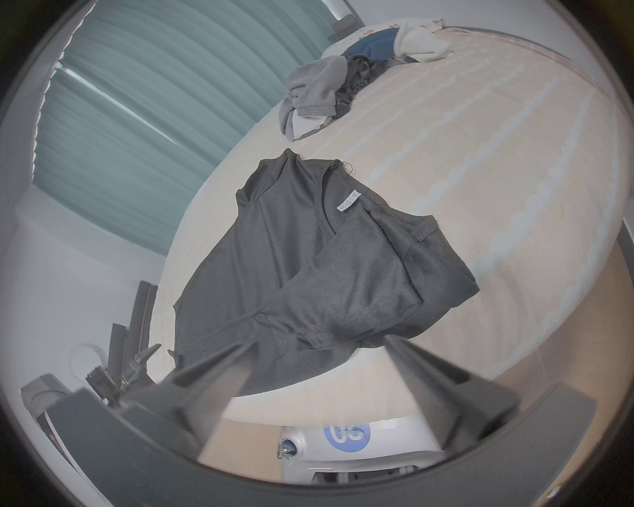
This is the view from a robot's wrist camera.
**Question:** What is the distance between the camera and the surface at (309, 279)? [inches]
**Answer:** 7 in

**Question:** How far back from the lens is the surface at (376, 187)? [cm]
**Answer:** 19 cm

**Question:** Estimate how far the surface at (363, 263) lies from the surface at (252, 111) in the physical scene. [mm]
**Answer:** 1661 mm

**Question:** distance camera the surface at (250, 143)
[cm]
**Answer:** 77 cm

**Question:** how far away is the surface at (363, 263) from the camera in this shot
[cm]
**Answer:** 15 cm

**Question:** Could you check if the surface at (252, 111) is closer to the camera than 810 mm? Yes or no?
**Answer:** no

